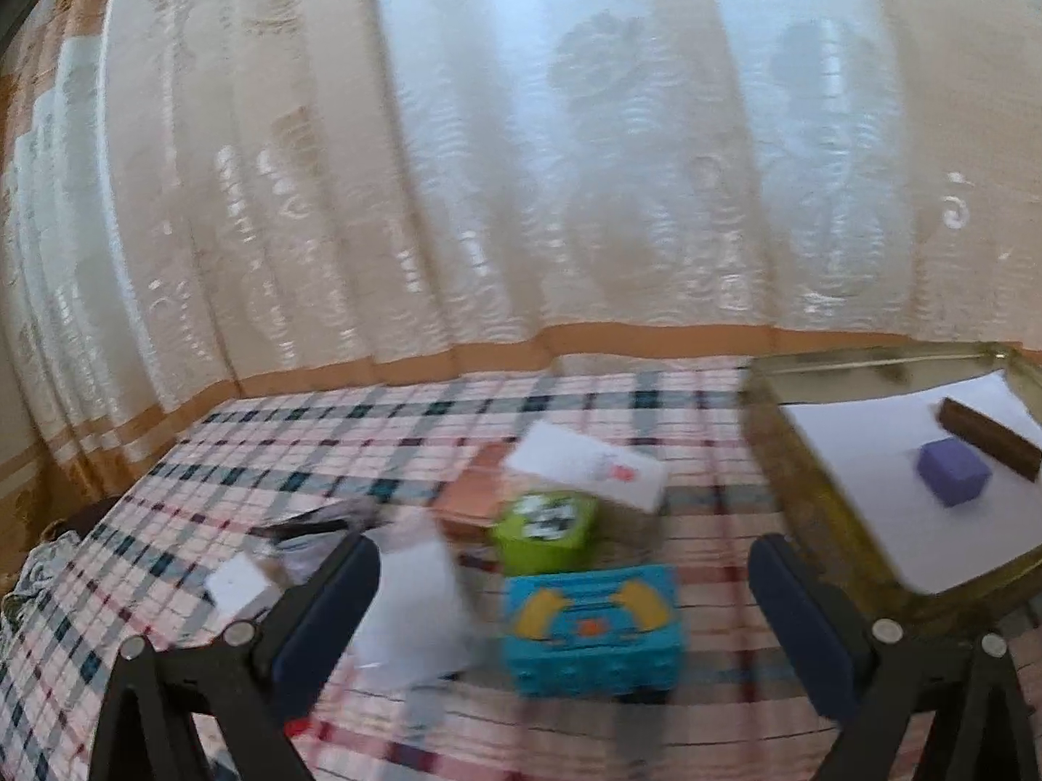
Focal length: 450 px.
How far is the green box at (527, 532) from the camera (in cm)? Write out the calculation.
True size ≈ 4.7 cm
Edges: (490, 536), (596, 527)
Size in the image = √((596 - 490)² + (536 - 527)²) = 106 px
Distance = focal length × true size / size in the image = 450 × 4.7 / 106 = 20.0 cm
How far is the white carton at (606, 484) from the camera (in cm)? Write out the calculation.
True size ≈ 7.9 cm
Edges: (519, 442), (658, 510)
Size in the image = √((658 - 519)² + (510 - 442)²) = 155 px
Distance = focal length × true size / size in the image = 450 × 7.9 / 155 = 22.9 cm
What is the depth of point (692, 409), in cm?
31.3
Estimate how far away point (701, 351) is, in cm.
36.8
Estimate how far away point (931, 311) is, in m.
0.301
